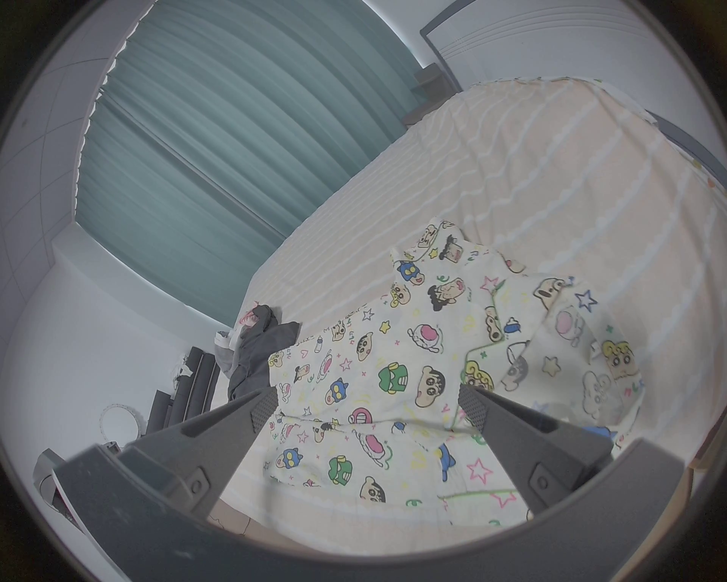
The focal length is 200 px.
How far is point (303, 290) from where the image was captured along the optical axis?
0.655m

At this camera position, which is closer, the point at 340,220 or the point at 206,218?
the point at 340,220

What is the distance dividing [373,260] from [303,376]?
31.0cm

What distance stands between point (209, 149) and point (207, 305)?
1.793 meters

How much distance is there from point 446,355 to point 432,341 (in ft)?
0.109

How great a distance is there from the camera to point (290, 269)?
88.2 cm

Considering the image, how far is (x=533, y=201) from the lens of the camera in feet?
0.797

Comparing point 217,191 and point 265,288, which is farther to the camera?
point 217,191

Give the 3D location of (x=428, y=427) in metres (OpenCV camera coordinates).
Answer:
(0.076, 0.158, 0.194)

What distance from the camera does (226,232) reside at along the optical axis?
149.1 cm

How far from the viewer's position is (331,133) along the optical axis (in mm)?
1142

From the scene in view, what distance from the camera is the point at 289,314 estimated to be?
0.634 m

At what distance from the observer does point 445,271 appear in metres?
0.293

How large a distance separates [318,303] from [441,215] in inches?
15.06

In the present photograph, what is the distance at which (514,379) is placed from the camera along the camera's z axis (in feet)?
0.568

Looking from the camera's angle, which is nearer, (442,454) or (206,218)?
(442,454)

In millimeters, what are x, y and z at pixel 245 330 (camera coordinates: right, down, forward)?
(-414, 138, 617)

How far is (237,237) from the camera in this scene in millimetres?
1548

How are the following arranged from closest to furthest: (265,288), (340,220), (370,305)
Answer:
1. (370,305)
2. (340,220)
3. (265,288)

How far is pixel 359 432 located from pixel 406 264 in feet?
0.927

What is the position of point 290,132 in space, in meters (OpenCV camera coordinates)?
(-0.507, -1.110, 1.084)

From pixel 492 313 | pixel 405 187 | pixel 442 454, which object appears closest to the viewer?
pixel 442 454

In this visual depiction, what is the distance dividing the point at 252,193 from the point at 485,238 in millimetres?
1657
